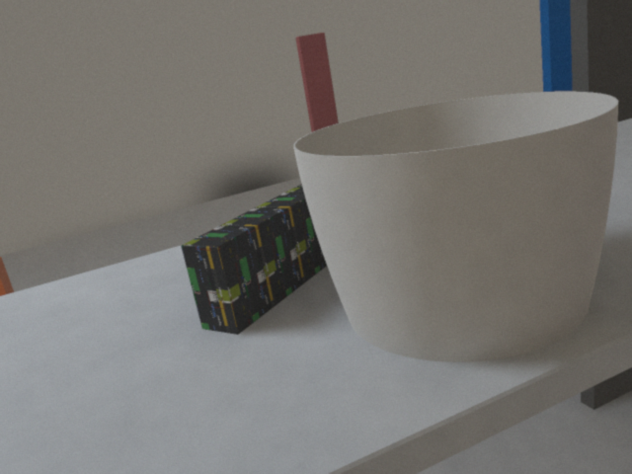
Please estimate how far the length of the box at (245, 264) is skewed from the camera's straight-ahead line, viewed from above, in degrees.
approximately 35°
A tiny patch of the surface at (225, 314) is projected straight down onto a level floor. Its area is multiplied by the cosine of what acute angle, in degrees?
approximately 90°
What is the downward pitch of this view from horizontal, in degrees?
approximately 18°
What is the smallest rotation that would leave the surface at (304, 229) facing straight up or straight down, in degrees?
approximately 90°
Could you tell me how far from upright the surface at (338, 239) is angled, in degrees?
approximately 6°
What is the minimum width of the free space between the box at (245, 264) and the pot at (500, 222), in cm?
approximately 6 centimetres
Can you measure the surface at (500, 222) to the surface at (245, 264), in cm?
approximately 25 centimetres
